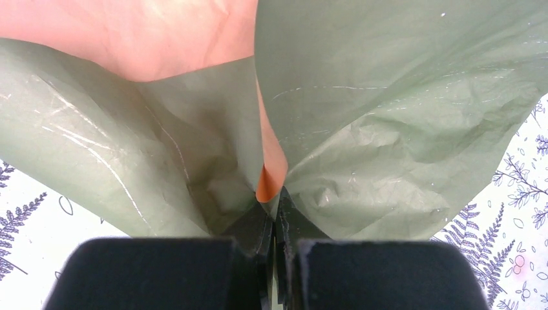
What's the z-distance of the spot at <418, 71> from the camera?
It's roughly 170 mm from the lens.
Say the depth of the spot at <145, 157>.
114 mm.
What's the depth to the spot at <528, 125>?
199 mm.
